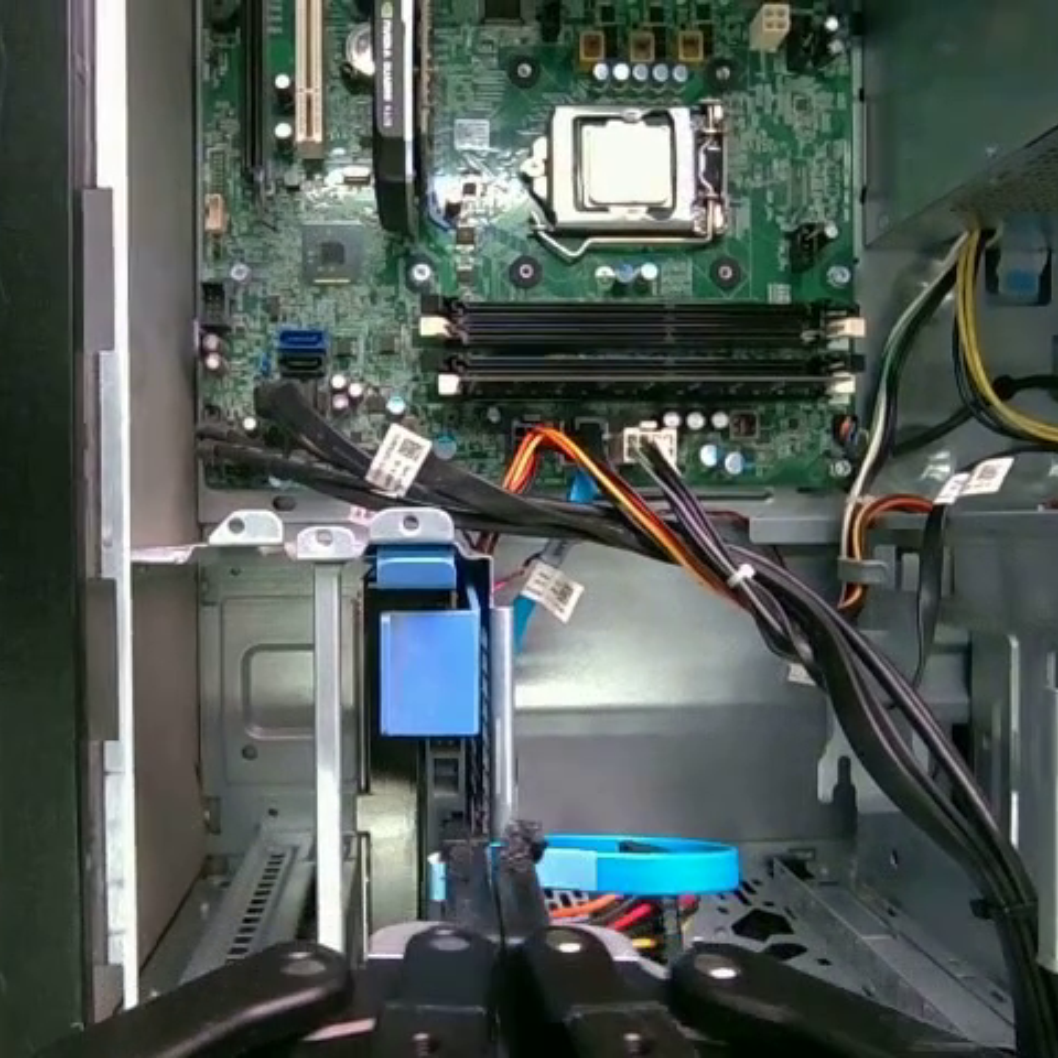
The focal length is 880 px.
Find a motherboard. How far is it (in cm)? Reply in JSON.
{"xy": [490, 219], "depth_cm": 32.3}
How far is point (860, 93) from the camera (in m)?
0.331
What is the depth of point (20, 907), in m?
0.164
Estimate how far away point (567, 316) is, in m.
0.316
